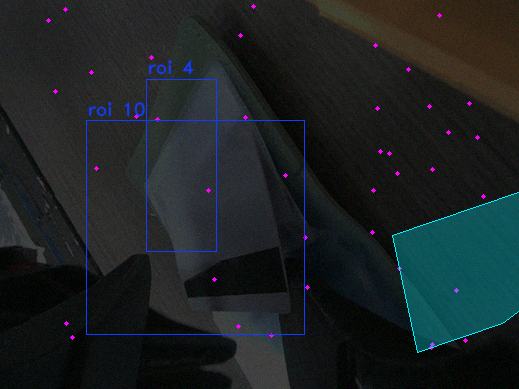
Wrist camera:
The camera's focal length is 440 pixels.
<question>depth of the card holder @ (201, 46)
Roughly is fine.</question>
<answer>0.14 metres</answer>
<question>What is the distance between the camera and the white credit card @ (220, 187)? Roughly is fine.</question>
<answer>0.15 metres</answer>
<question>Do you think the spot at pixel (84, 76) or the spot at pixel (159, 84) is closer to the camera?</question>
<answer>the spot at pixel (159, 84)</answer>
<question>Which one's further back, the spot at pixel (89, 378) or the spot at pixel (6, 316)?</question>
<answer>the spot at pixel (6, 316)</answer>
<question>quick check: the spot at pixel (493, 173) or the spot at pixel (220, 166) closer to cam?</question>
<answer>the spot at pixel (493, 173)</answer>
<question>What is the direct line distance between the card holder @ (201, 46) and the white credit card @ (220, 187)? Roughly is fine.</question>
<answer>0.05 metres</answer>
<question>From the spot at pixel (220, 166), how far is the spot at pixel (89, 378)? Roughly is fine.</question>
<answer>0.08 metres</answer>
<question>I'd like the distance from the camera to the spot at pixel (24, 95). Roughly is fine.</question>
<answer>0.29 metres</answer>
